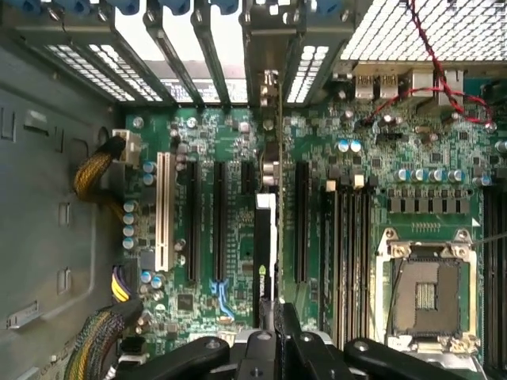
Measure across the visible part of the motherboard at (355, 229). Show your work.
Physical span ≈ 27.0 cm
Edges: (124, 227), (483, 231)
Span in the image = √((483 - 124)² + (231 - 227)²) = 359 px
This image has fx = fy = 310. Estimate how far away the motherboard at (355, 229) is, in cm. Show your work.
Depth = focal length · physical span / span in the image = 310 · 27.0 / 359 = 23.3 cm
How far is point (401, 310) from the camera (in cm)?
23.3
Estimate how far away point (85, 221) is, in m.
0.199
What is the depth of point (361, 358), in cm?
9.4
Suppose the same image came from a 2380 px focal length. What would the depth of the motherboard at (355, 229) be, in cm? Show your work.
Depth = focal length · physical span / span in the image = 2380 · 27.0 / 359 = 179.0 cm
